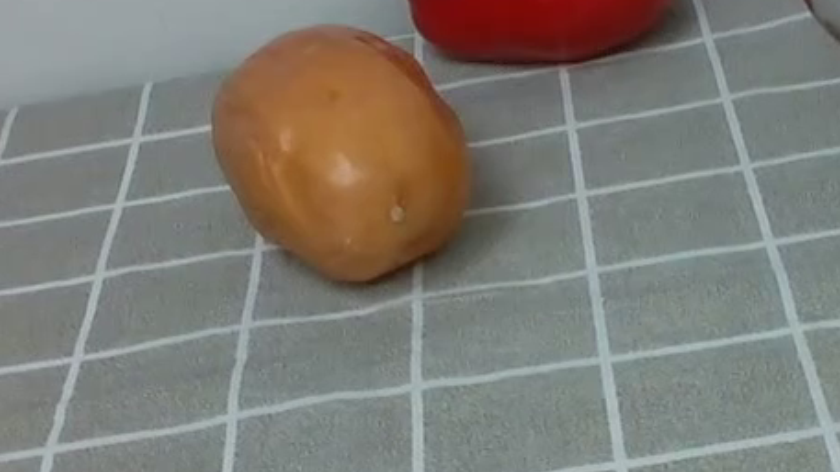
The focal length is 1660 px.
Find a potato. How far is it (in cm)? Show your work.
Pixel: (335, 129)
Edge pixels: (240, 202), (444, 100)
Apparent span = sqrt((444 - 240)^2 + (202 - 100)^2) = 228 px
Physical span ≈ 5.6 cm
Depth = focal length * physical span / apparent span = 1660 * 5.6 / 228 = 40.8 cm
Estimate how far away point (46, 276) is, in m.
0.442
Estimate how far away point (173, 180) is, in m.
0.472
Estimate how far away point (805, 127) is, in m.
0.441
